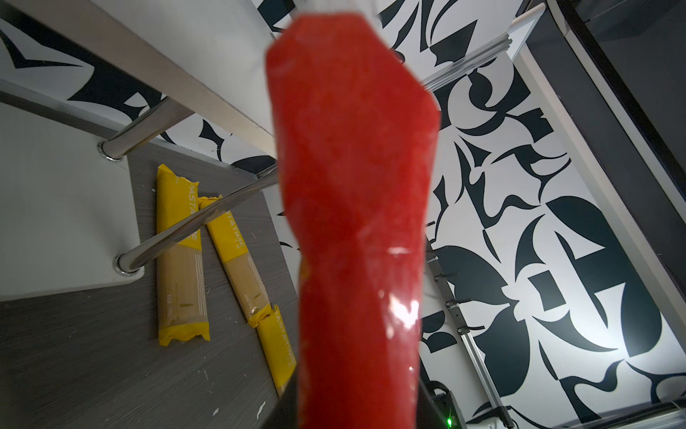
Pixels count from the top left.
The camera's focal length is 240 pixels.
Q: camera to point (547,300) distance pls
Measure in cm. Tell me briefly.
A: Looks like 69.0 centimeters.
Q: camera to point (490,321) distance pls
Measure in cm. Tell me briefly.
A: Looks like 71.6 centimeters.
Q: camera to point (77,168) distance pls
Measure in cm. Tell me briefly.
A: Looks like 30.1 centimeters.
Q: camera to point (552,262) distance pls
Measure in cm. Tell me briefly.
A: Looks like 69.6 centimeters.
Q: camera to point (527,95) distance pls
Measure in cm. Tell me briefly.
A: Looks like 75.3 centimeters.
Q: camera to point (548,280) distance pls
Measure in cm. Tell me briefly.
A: Looks like 69.4 centimeters.
